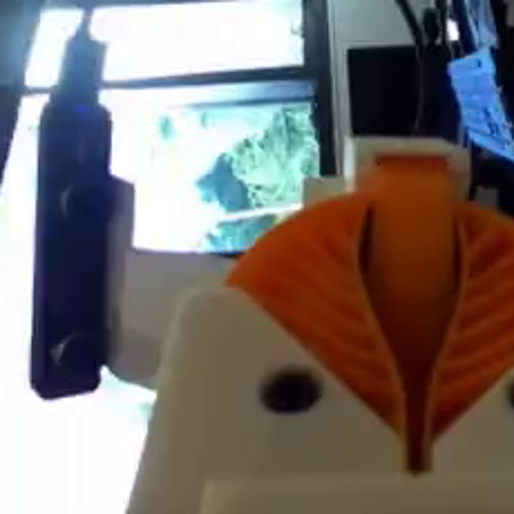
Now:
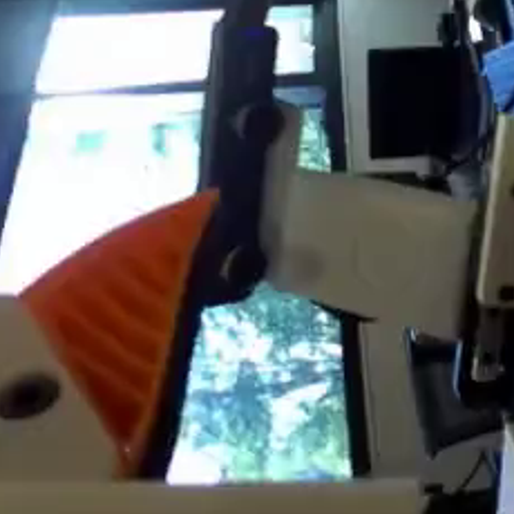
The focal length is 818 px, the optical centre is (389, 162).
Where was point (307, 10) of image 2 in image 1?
[297, 0]
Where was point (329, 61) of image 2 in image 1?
[319, 53]
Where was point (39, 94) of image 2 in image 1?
[28, 89]
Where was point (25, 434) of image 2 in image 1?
on the gripper
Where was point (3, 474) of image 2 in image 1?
on the gripper
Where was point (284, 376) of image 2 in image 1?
hidden
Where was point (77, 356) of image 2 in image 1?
on the gripper
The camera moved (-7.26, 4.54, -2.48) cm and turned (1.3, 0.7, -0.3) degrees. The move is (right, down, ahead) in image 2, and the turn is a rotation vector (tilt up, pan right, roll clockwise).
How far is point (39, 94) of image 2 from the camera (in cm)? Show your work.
Match in image 1: (28, 89)
Lens distortion: small
Corrected for the turn = (28, 89) rotated by (-1.3, -0.7, 0.3) degrees = (17, 105)
Shift in x = 17 - 39 = -22 px
Pixels from centre = 17 - 389 = -372 px
Depth = (focal length × move right - pixels from centre × move ahead) / shift = (818 × (-7.26) - (-372) × (-2.48)) / (-22) = (-5938.68 - 922.56) / (-22) = -6861.24 / (-22) = 311.9 cm
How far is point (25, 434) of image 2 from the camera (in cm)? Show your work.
Match in image 1: it moves with the camera, so can't triangulate
Estimated depth ≈ 10.4 cm
